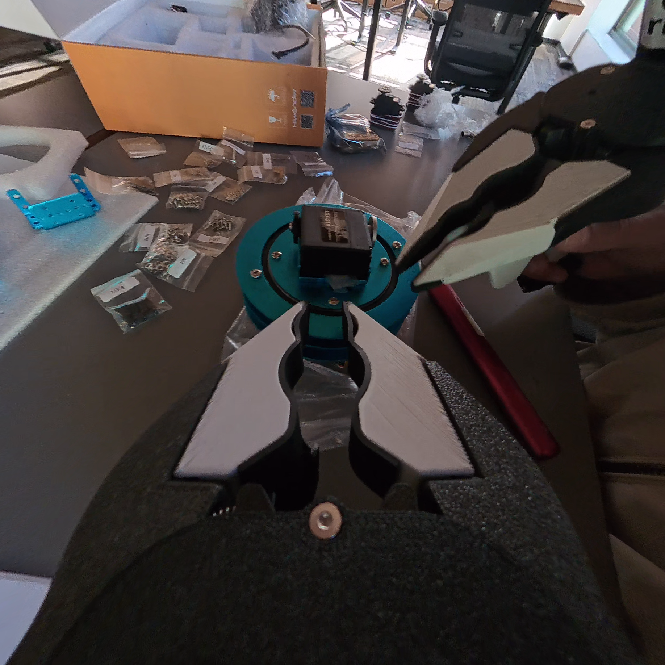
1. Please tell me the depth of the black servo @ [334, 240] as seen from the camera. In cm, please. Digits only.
16.3
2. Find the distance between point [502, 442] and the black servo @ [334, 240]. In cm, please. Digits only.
12.8
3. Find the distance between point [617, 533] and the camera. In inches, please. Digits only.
7.6
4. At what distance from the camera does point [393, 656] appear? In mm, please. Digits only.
38
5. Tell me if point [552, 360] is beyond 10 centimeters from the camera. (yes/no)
yes
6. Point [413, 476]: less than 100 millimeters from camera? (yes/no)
yes
